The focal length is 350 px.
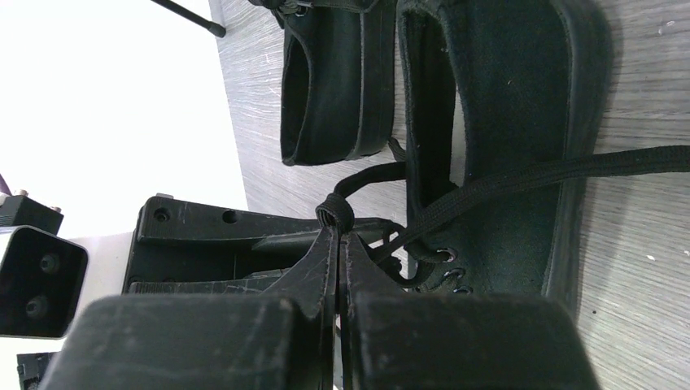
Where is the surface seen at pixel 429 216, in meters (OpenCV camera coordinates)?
(0.034, 0.008, 0.146)

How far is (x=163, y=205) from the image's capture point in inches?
6.93

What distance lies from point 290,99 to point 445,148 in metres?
0.130

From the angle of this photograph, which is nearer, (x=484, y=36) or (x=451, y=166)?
(x=484, y=36)

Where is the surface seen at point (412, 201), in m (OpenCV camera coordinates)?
(0.031, 0.002, 0.168)

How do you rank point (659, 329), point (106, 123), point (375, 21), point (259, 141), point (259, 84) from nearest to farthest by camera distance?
point (659, 329) → point (375, 21) → point (259, 84) → point (259, 141) → point (106, 123)

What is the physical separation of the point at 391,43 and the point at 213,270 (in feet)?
0.585

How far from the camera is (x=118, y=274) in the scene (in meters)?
0.170

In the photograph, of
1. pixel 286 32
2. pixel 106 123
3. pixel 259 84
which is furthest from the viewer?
pixel 106 123

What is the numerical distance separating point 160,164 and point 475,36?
2.256ft

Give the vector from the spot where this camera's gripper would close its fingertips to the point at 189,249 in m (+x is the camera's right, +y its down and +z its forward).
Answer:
(-0.077, 0.011, 0.029)

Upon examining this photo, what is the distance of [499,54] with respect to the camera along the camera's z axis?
117 millimetres

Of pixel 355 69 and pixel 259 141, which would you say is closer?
pixel 355 69

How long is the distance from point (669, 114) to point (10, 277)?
252 millimetres

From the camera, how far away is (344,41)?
0.221 metres

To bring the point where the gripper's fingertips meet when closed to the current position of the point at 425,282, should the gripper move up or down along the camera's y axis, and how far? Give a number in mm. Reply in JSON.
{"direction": "down", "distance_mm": 24}

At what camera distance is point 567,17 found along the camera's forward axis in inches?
4.72

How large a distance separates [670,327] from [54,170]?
2.555 ft

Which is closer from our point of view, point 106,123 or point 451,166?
point 451,166

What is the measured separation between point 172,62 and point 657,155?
709 millimetres

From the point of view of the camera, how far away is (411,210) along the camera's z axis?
0.169 m

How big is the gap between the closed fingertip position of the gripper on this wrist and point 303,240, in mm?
29

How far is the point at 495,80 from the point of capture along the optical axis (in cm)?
12.0

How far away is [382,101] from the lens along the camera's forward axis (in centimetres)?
24.2

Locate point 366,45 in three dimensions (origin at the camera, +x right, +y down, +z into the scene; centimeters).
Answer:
(1.2, -9.4, 22.0)

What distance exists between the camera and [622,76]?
0.436ft

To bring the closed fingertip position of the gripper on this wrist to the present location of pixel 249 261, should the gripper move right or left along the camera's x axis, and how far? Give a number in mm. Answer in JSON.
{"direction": "left", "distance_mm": 49}
